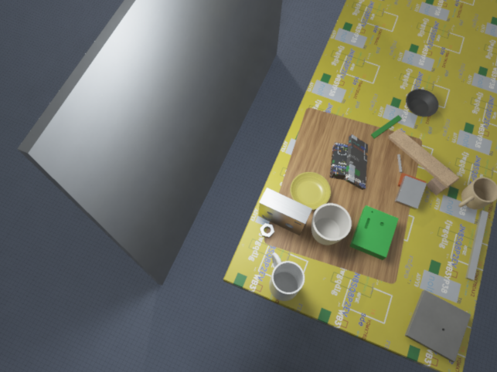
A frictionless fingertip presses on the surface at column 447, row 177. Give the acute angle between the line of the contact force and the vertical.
12°
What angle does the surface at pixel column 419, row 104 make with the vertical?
90°
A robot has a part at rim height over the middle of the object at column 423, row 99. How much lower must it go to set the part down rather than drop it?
0.023 metres
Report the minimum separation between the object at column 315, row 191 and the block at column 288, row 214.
0.025 metres
